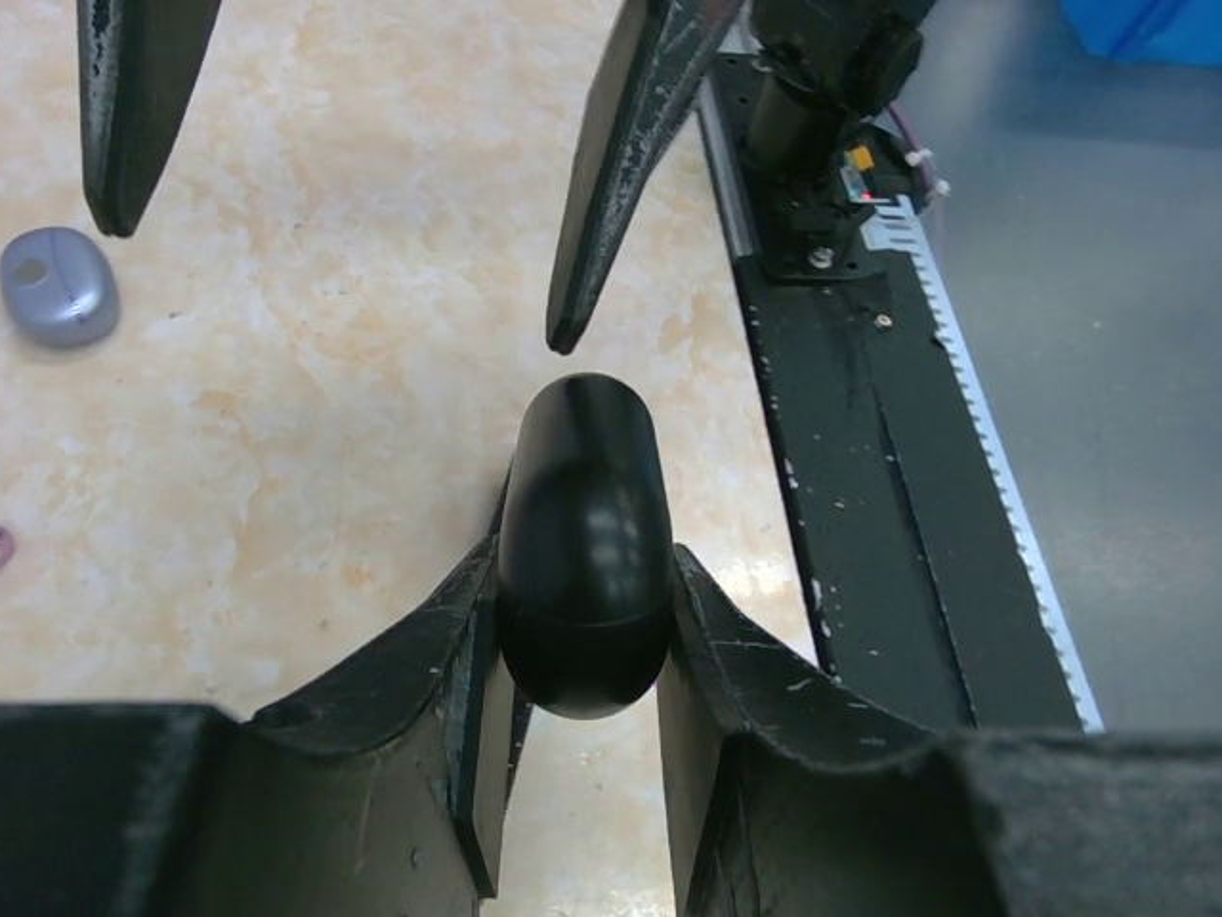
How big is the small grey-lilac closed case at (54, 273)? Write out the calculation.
Real size ~ 6.2 cm
Opposite edges: (43, 227), (73, 348)
Apparent size = sqrt((73 - 43)**2 + (348 - 227)**2) = 125 px
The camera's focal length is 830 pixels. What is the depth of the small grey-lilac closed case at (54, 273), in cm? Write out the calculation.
Depth = focal length * real size / apparent size = 830 * 6.2 / 125 = 41.2 cm
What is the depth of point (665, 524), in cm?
11.8
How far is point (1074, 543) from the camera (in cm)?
43.0
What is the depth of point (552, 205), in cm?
49.2
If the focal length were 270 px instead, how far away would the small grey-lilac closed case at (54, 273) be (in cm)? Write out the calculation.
Depth = focal length * real size / apparent size = 270 * 6.2 / 125 = 13.4 cm
